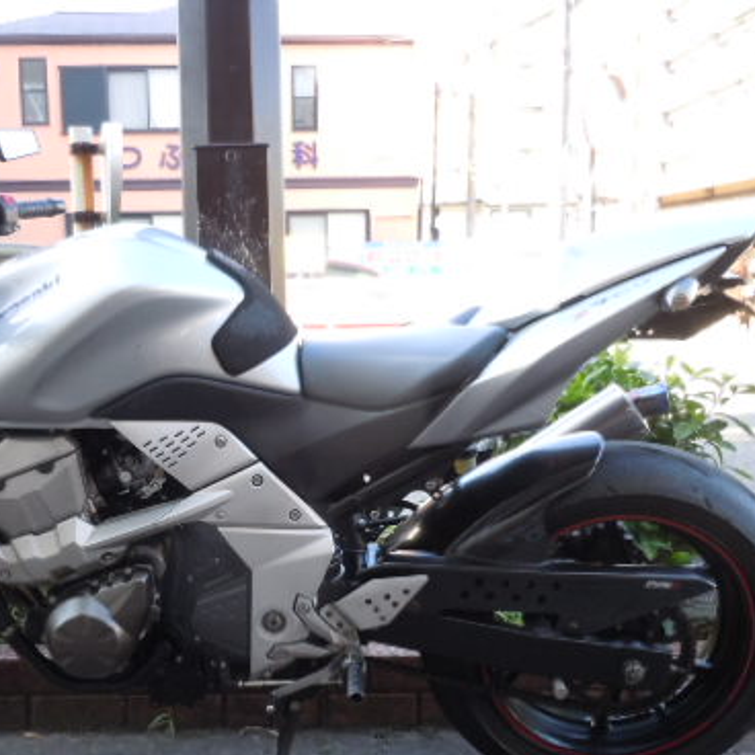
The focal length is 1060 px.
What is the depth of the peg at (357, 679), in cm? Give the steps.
Edges: (356, 652), (356, 701)
True span ≈ 7.5 cm
Span in pixels = 701 - 652 = 49 px
Depth = focal length * true span / span in pixels = 1060 * 7.5 / 49 = 162.2 cm
